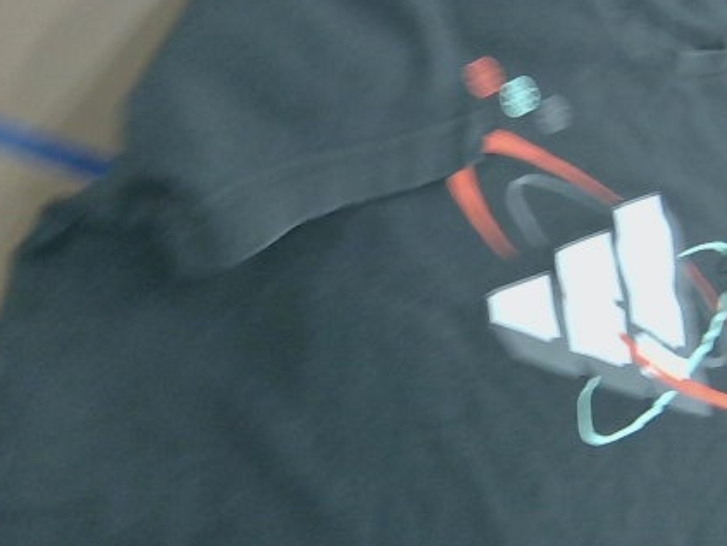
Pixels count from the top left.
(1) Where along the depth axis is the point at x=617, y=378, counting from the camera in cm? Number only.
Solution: 40.9
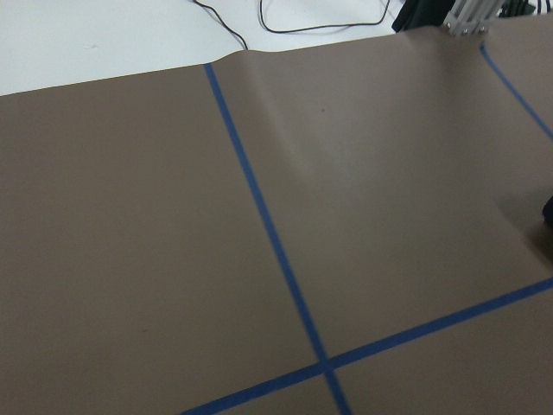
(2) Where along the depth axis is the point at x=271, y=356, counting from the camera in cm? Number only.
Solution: 35.7
